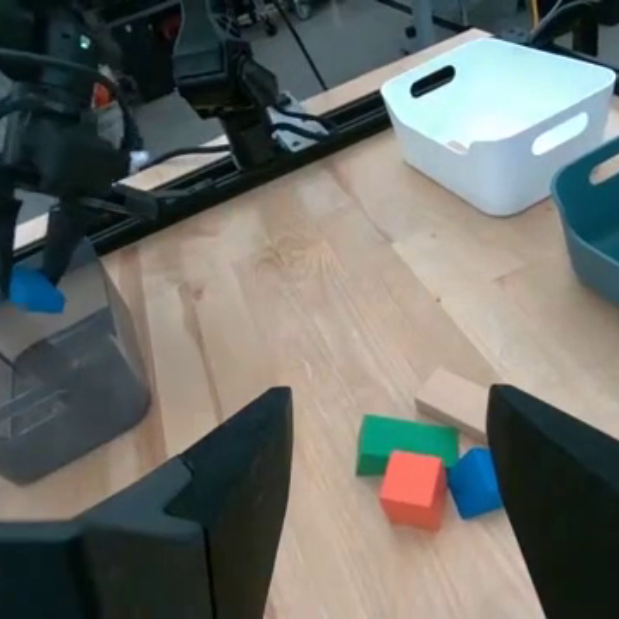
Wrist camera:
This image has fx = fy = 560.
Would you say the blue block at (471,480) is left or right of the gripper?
Right.

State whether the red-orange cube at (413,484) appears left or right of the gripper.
Right.

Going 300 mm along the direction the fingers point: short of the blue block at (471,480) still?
No.

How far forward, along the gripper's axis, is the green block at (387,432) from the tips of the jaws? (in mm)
200 mm.

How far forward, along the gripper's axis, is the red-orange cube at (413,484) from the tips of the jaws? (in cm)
15.5 cm.

